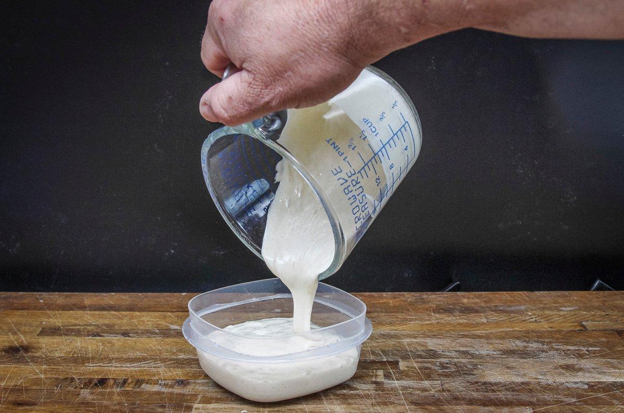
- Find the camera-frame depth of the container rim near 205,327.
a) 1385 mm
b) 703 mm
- b
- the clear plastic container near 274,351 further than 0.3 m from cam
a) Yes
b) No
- a
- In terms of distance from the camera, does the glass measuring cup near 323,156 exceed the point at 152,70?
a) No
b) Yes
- a
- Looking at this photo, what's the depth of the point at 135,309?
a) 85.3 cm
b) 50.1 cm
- a
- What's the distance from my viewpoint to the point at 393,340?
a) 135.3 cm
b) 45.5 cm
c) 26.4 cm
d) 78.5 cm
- d
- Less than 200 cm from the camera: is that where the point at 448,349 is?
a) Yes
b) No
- a
